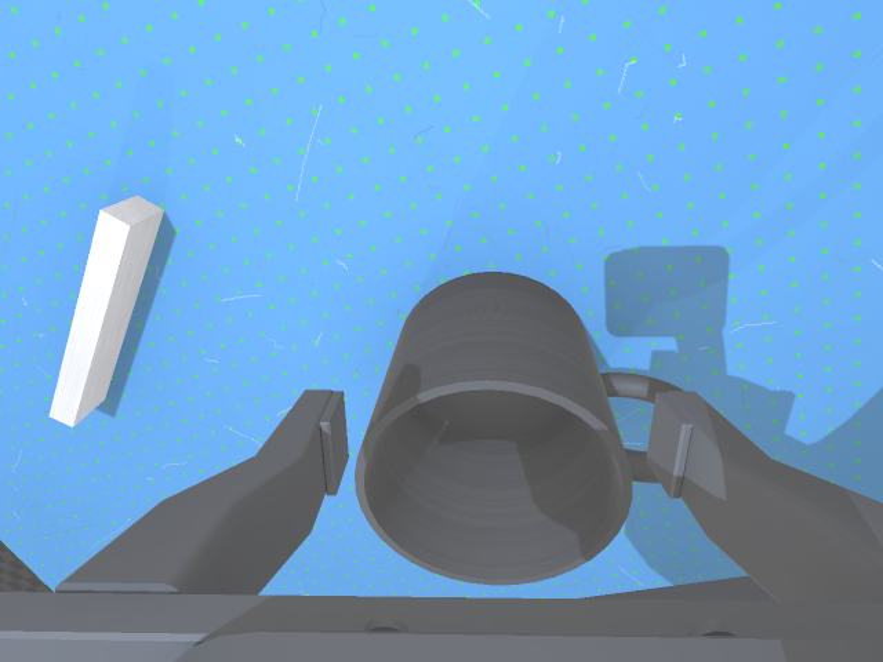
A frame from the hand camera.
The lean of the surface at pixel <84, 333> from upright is 90°.
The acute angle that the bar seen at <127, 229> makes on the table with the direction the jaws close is 59°.
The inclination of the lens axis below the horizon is 61°.
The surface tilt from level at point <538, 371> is 90°.
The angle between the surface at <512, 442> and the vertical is 1°.
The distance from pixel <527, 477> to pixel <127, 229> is 0.184 metres.
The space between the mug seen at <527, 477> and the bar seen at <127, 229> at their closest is 0.108 metres.
